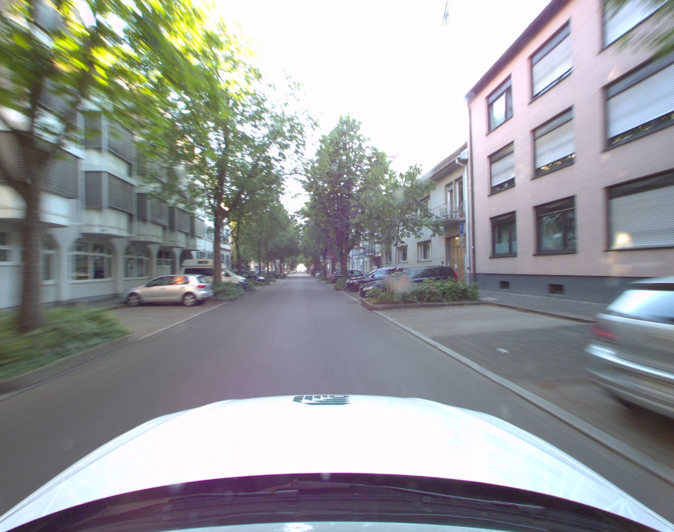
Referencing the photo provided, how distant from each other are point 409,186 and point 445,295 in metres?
4.45

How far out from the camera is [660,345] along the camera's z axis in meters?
3.05

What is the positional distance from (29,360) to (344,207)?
21.5m

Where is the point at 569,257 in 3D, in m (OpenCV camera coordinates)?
(7.98, -0.31, 12.33)

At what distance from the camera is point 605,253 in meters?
10.9

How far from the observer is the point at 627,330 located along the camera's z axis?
336cm

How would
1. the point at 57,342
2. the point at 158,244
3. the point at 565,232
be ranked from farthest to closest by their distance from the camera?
the point at 158,244, the point at 565,232, the point at 57,342

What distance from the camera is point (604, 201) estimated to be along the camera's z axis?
11.0 metres

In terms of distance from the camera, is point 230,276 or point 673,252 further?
point 230,276

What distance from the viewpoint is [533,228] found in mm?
14160

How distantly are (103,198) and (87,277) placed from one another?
4.21 metres

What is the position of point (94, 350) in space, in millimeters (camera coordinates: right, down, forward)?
(-4623, 1585, 6240)

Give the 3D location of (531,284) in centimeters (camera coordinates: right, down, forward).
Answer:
(780, 75, 1435)

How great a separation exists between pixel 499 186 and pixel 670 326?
1529 centimetres

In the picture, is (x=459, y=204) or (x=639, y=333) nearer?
(x=639, y=333)

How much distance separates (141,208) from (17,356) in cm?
1711

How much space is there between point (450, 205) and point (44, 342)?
848 inches

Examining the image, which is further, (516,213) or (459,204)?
(459,204)

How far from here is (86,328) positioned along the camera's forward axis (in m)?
6.37

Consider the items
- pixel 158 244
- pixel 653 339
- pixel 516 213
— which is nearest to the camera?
pixel 653 339

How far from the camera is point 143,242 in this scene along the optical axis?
2136 cm

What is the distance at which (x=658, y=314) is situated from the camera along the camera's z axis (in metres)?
3.17

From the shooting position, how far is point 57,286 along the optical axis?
1423 cm
